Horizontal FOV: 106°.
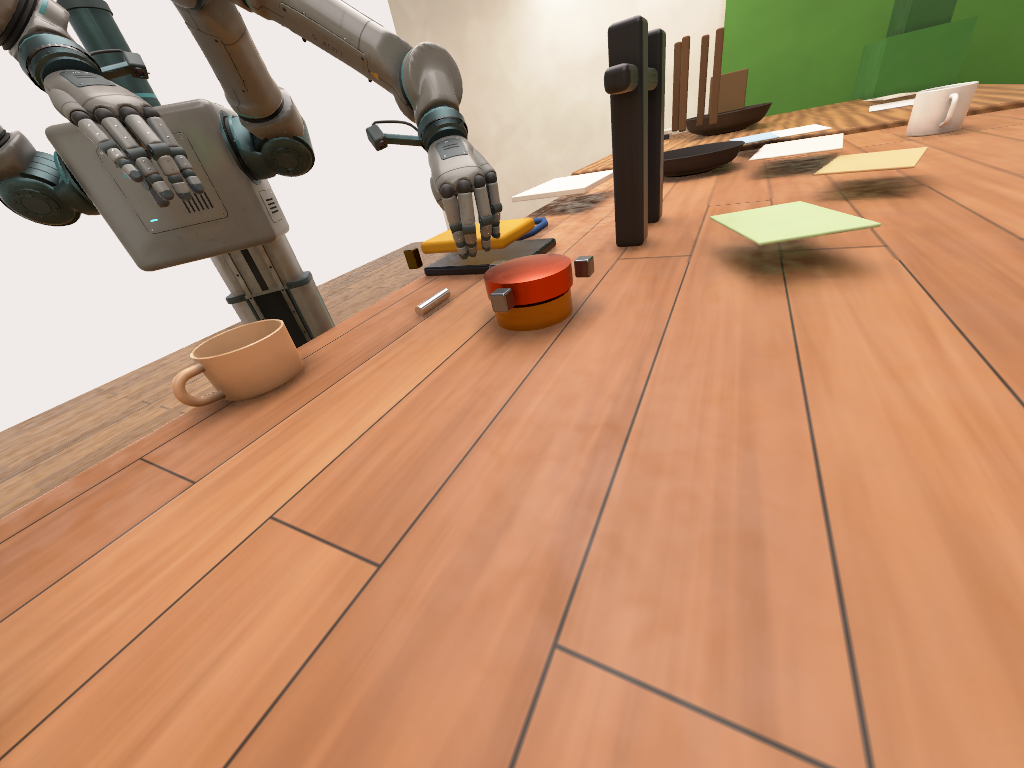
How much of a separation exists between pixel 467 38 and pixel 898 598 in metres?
4.397

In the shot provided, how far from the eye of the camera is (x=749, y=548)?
194 mm

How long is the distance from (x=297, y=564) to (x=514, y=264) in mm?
381

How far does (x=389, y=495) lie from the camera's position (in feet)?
0.896

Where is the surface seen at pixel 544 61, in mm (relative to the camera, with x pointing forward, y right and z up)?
(3136, 265, 2632)

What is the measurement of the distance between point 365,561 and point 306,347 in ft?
1.363

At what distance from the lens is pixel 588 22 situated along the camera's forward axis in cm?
288.3

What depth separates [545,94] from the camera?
3.260 metres

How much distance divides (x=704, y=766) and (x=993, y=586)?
0.147 metres

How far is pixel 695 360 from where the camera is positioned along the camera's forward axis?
1.126 feet

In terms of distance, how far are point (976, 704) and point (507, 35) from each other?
4236 millimetres

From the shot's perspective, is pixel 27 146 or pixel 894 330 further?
pixel 27 146

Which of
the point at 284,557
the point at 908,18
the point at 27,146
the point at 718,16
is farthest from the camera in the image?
the point at 718,16

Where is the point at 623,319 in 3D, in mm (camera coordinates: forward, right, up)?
(439, 127, 74)

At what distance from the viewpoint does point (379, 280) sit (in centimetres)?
405.1

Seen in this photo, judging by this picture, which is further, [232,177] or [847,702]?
[232,177]

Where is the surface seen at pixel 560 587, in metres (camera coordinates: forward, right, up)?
(0.196, 0.025, -0.104)

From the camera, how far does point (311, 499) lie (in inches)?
11.20

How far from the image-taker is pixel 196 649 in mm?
204

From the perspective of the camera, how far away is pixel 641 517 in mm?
221

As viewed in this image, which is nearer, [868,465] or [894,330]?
[868,465]

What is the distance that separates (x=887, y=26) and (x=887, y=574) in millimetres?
3684

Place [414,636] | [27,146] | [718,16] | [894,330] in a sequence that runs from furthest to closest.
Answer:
[718,16] → [27,146] → [894,330] → [414,636]
